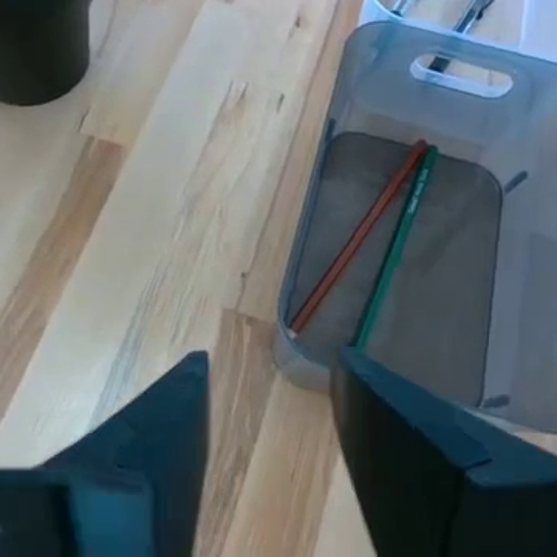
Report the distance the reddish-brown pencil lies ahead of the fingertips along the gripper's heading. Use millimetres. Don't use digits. Two hundred six millimetres
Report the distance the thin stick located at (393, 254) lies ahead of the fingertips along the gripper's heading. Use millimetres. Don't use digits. One hundred ninety-seven millimetres
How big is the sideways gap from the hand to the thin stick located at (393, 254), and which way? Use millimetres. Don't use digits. Right by ninety-four millimetres
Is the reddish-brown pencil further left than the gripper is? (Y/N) N
